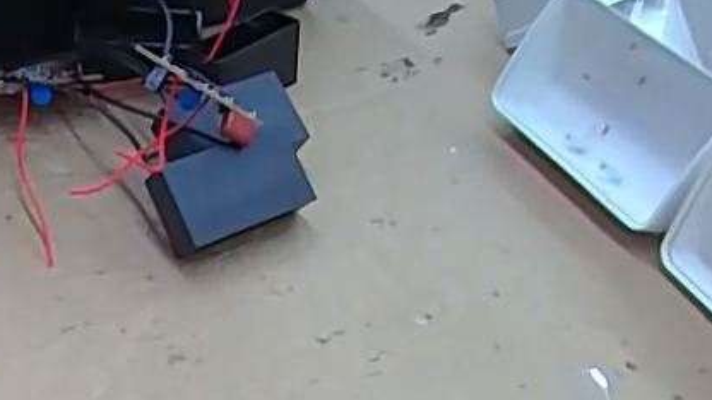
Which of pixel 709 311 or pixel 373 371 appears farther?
pixel 709 311

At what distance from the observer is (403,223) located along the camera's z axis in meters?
0.336

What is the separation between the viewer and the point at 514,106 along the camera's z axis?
384mm

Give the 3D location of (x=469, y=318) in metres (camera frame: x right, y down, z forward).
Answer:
(0.035, 0.037, 0.303)

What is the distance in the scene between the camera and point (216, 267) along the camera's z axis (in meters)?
0.313

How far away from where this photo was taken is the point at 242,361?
28.0 cm

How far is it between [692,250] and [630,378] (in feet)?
0.193

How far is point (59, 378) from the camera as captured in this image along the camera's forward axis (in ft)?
0.882

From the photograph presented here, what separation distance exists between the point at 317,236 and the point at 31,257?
0.308 ft

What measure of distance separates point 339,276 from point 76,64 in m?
0.133

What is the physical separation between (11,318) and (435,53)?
0.749ft

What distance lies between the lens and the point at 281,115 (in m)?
0.340

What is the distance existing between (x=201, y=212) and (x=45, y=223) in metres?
0.059

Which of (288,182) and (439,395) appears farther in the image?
(288,182)

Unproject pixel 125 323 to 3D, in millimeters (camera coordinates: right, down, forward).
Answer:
(-69, 37, 287)

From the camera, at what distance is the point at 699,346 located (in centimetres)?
30.2

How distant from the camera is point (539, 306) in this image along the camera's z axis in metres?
0.310

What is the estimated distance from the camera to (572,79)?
38.5 cm

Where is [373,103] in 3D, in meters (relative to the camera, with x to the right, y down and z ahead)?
(0.007, -0.040, 0.399)

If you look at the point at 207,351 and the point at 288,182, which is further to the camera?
the point at 288,182

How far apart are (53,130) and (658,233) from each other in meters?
0.221
